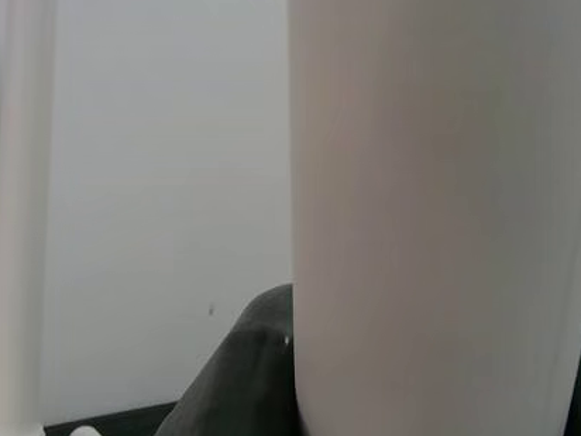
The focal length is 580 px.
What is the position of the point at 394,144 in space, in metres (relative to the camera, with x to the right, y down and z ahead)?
(0.010, -0.007, 0.053)

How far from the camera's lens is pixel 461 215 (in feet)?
0.167

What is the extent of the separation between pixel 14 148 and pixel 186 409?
41.5cm

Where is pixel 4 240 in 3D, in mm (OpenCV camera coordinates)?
(-208, 18, 442)

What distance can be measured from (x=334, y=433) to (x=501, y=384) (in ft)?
0.059

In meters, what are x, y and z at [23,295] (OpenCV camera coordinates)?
(-0.202, 0.060, 0.452)

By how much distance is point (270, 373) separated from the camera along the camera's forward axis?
0.062m

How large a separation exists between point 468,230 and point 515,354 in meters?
0.013

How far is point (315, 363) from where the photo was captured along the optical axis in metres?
0.059

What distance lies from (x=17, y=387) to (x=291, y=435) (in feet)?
1.509

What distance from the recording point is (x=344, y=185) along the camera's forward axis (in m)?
0.055

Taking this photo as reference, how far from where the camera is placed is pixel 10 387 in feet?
1.476

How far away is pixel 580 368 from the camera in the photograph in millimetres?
60

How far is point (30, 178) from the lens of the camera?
438 millimetres

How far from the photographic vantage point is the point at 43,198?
1.475 ft

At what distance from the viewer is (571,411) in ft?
0.188

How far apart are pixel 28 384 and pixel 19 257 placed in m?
0.102
